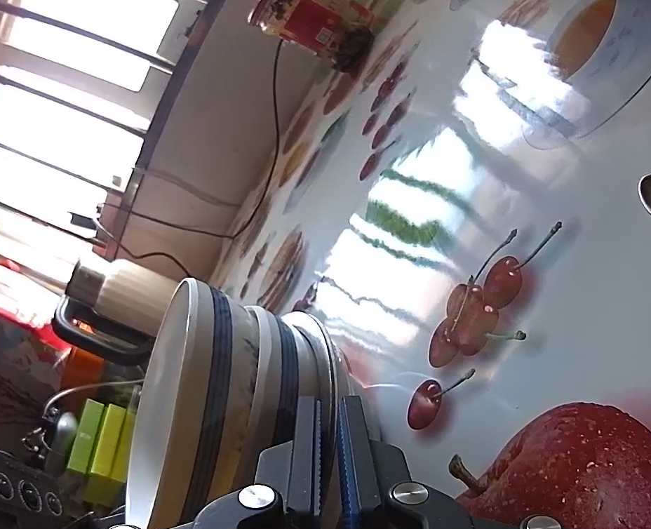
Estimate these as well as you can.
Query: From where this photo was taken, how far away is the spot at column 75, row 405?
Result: 75.9 cm
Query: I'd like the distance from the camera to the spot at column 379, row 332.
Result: 19.8 cm
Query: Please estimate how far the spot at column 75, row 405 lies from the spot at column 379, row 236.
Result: 81.9 cm
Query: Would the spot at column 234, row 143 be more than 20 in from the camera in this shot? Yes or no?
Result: yes
